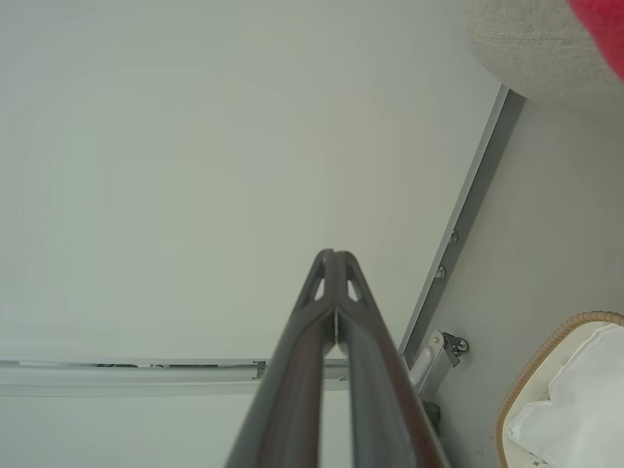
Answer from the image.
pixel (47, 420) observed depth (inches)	26.3
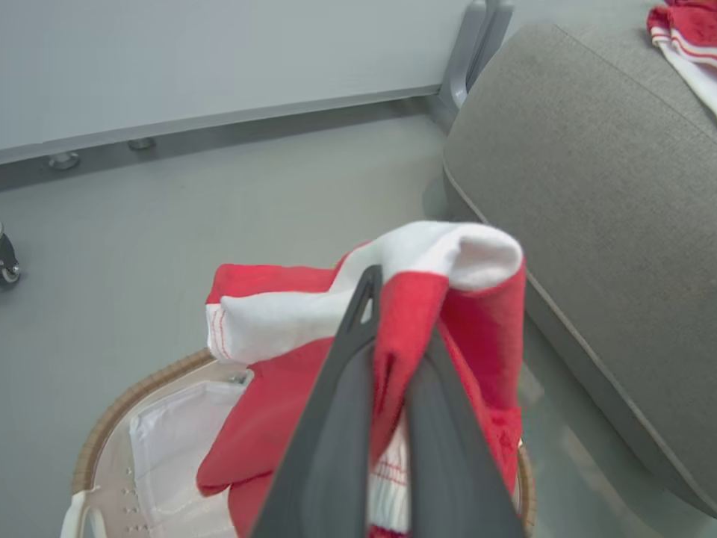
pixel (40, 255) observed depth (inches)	18.2
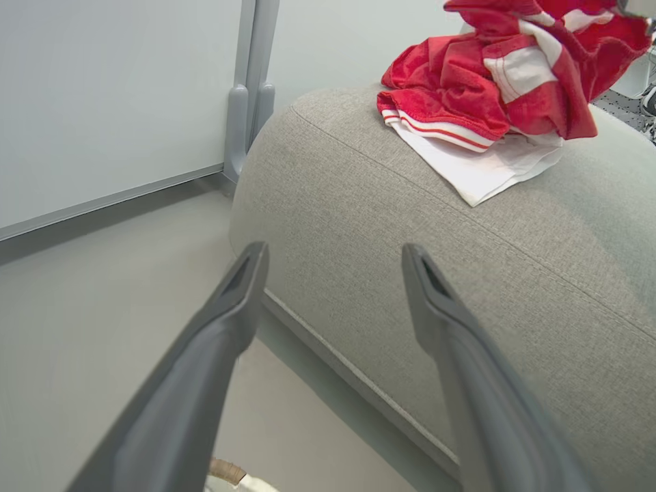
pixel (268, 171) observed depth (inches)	13.9
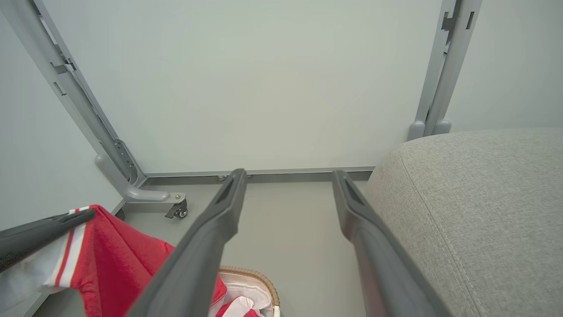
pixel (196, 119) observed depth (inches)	26.0
